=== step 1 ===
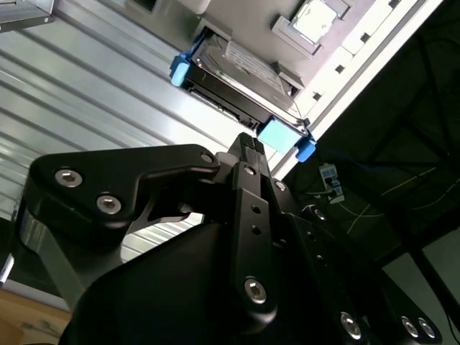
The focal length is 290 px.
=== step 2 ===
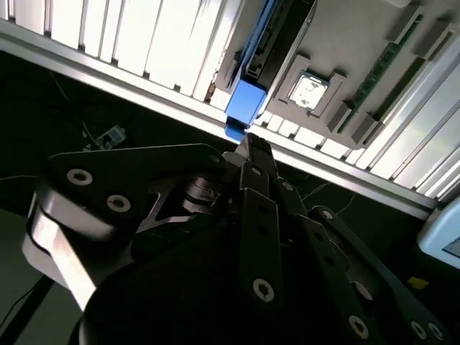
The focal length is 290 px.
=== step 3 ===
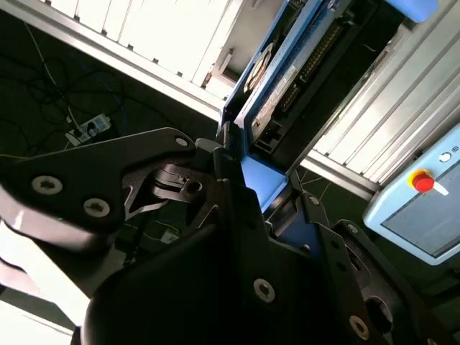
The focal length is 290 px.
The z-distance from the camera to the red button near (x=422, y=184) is 455 millimetres.
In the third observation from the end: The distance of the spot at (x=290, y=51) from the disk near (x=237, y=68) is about 125 millimetres.
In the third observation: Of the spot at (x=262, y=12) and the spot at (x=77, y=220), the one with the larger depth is the spot at (x=262, y=12).
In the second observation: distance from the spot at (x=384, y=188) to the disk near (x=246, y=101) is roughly 317 millimetres
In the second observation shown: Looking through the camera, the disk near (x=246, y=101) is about 191 millimetres away.
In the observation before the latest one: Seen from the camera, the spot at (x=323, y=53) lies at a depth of 310 millimetres.
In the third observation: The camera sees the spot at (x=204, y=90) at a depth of 443 millimetres.
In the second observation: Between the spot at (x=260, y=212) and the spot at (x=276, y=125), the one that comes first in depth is the spot at (x=260, y=212).
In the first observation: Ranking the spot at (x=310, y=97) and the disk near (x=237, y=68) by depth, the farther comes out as the spot at (x=310, y=97).
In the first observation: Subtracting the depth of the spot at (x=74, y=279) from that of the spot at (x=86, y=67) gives 278 millimetres.
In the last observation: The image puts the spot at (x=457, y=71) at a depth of 417 millimetres.
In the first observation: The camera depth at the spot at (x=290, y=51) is 315 millimetres.
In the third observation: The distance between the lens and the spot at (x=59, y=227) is 63 millimetres.
